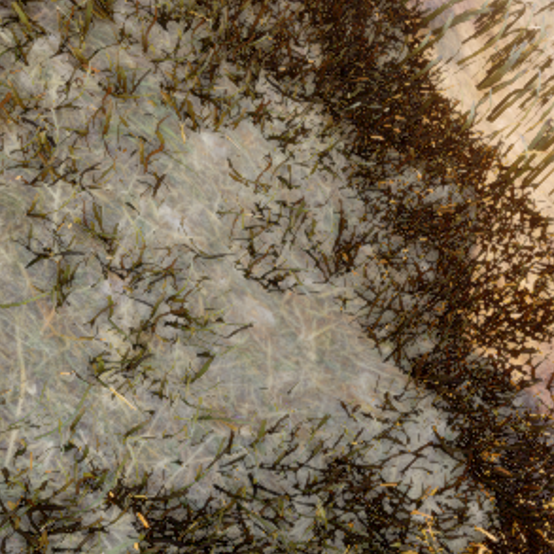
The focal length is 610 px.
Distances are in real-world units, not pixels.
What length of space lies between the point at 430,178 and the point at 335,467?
4.14 m

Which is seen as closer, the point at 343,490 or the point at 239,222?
the point at 343,490

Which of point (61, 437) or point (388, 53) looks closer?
point (61, 437)

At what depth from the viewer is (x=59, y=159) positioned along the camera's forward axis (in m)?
4.53

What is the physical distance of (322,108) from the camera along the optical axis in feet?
22.6

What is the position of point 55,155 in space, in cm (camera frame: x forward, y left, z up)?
(477, 154, 83)

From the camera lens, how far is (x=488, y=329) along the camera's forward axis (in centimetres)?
635

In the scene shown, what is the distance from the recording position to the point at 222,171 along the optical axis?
225 inches

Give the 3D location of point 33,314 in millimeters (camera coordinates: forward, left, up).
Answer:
(4193, 1545, -274)

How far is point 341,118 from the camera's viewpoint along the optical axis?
21.4 feet

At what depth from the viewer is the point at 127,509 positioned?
3598mm

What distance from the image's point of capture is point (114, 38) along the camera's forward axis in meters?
5.56

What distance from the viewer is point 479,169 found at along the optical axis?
7.71m

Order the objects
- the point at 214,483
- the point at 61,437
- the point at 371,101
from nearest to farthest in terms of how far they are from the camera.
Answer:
the point at 61,437 < the point at 214,483 < the point at 371,101

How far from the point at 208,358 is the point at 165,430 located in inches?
32.6

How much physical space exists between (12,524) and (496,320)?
483 cm

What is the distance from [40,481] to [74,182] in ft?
7.04

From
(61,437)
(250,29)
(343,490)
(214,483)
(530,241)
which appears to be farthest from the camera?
(530,241)

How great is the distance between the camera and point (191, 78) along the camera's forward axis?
18.6ft

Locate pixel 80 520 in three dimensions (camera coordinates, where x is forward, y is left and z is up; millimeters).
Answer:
(3458, 1088, -1387)

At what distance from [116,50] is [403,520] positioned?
4.37m

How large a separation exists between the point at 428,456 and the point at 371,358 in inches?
42.4

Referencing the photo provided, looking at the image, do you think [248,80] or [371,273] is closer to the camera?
[248,80]
